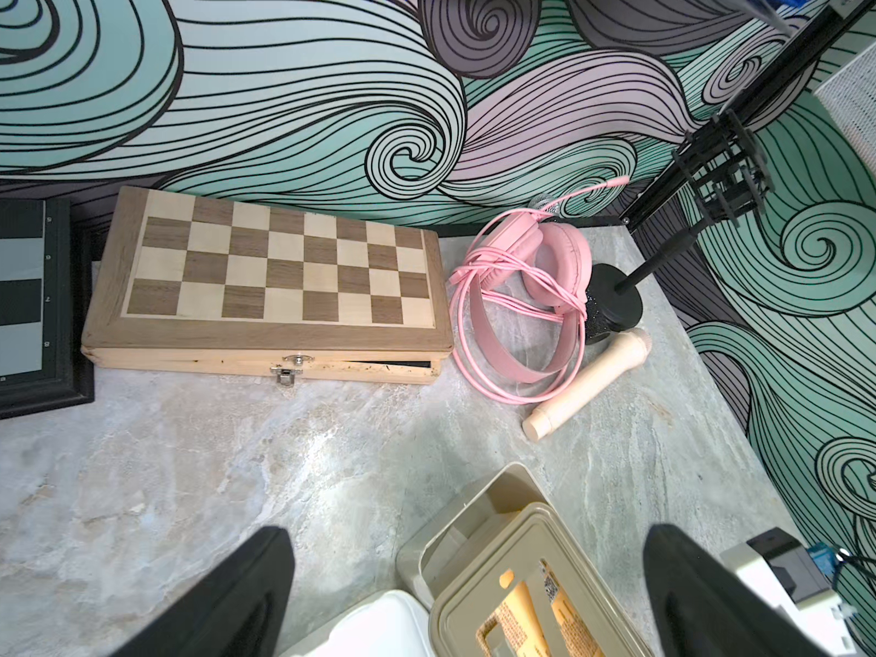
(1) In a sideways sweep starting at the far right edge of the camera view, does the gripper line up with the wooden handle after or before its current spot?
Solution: before
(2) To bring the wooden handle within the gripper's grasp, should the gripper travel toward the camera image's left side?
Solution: no
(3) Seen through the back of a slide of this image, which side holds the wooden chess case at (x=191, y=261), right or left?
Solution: right
